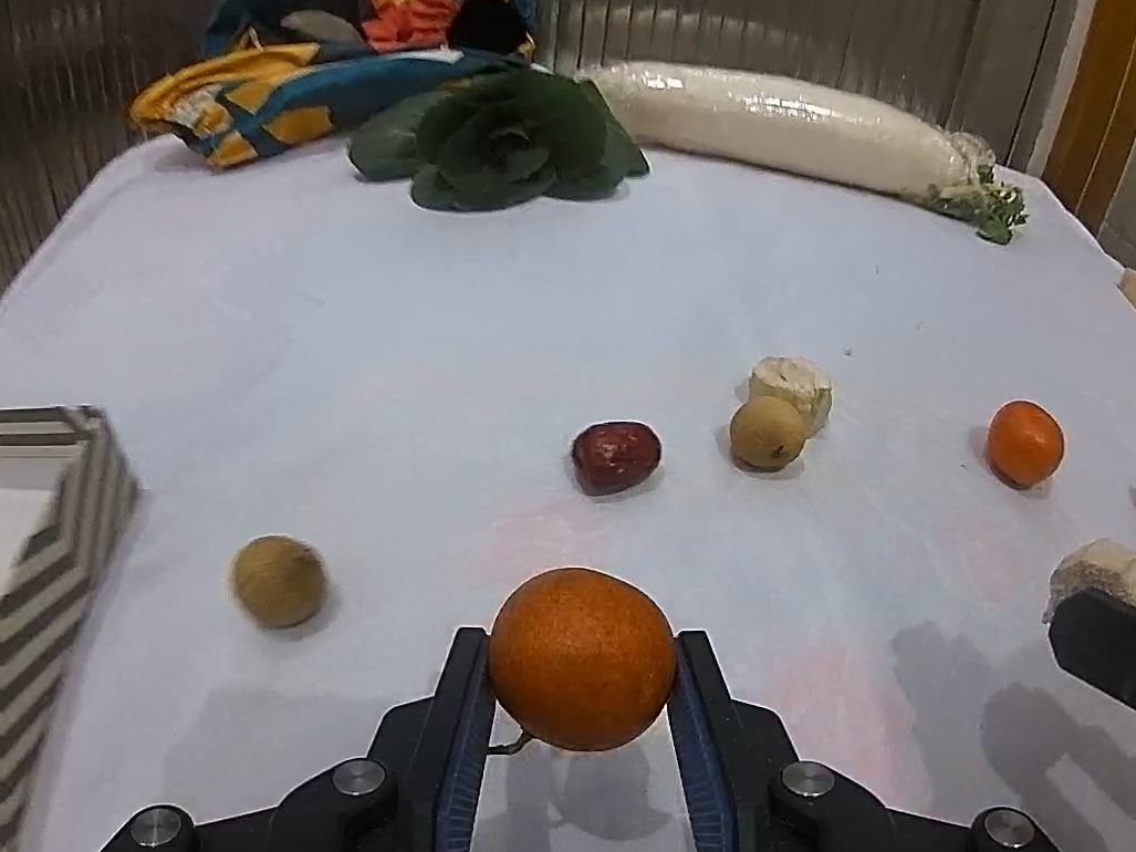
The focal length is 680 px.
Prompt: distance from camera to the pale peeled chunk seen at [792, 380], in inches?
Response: About 9.3 inches

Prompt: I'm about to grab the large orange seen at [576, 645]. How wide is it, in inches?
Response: About 1.2 inches

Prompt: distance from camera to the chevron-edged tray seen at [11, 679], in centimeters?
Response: About 12.2 centimeters

